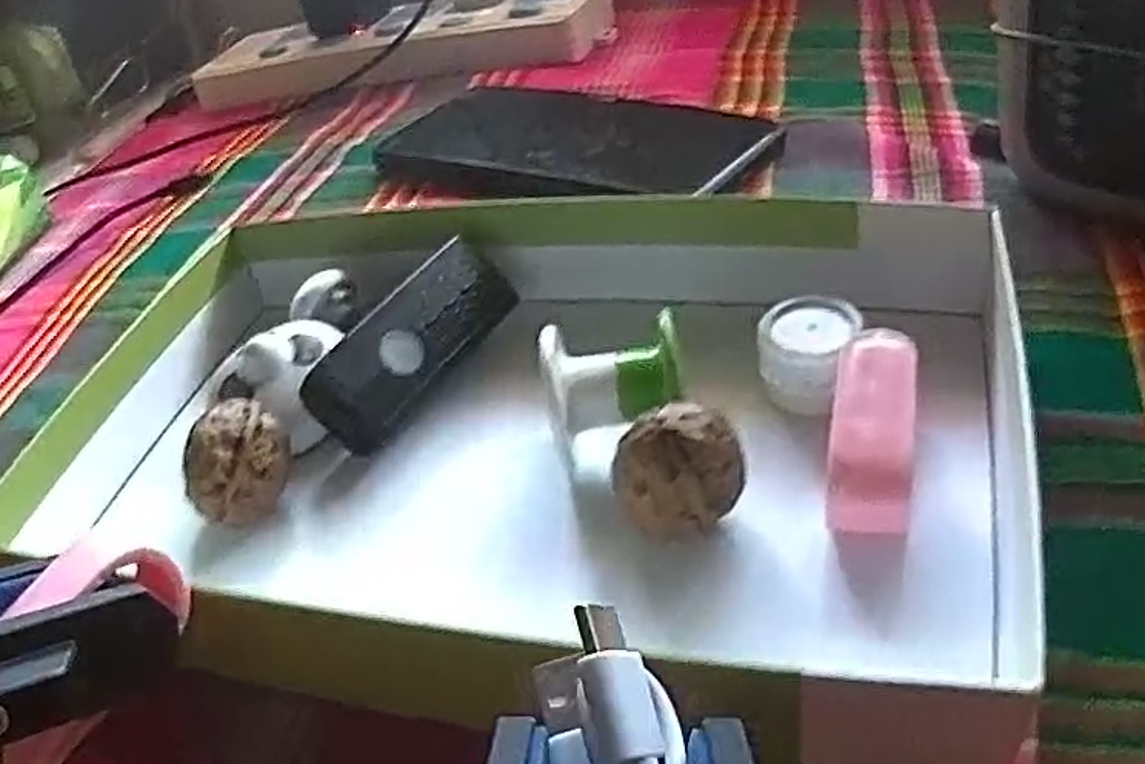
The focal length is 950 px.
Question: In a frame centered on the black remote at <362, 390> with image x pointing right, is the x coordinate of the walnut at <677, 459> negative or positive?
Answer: positive

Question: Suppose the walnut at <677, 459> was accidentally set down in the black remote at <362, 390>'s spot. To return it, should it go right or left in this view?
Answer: right

